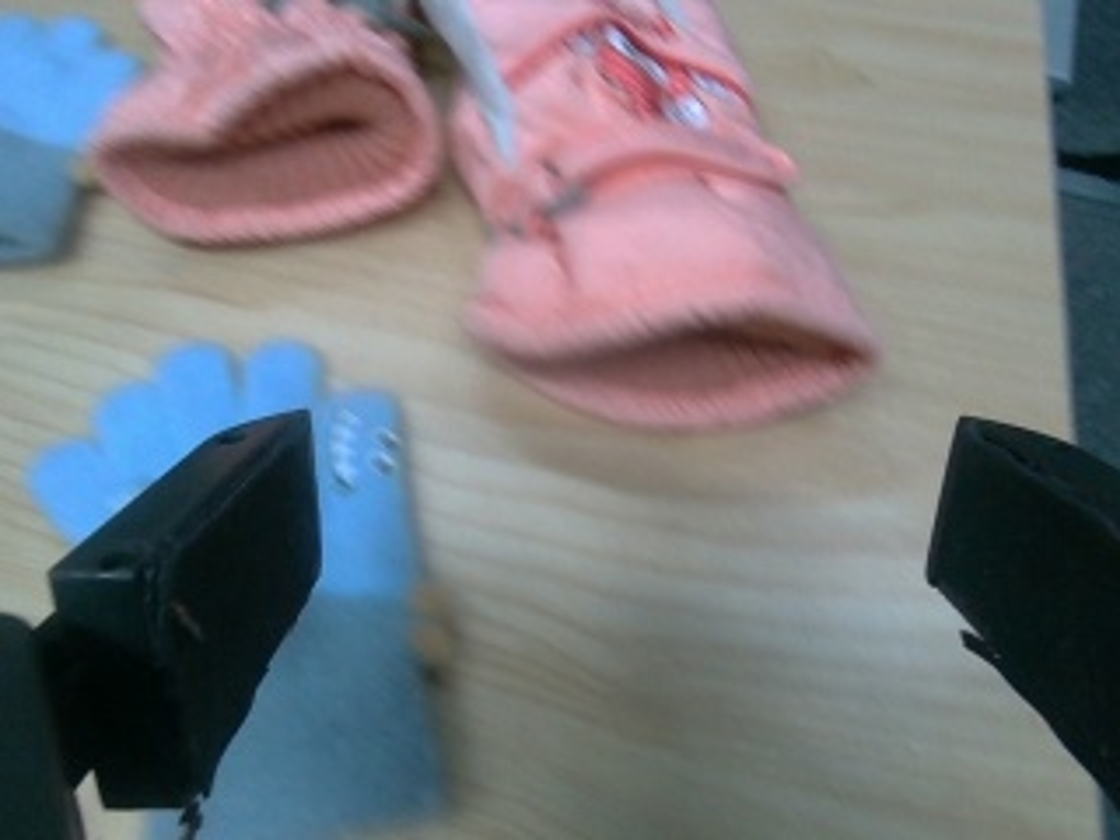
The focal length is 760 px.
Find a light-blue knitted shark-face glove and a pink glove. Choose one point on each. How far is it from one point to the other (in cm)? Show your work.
Light-blue knitted shark-face glove: at (5, 92), depth ≈ 26.5 cm
Pink glove: at (267, 145), depth ≈ 21.8 cm
Offset in the image plane ≈ 11.5 cm
Depth offset = 26.5 - 21.8 = 4.7 cm
Straight-line distance = √(offset in the image plane² + depth offset²) = √(11.5² + 4.7²) = 12.4 cm
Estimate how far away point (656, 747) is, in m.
0.16
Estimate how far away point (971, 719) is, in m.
0.16
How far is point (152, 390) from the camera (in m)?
0.20
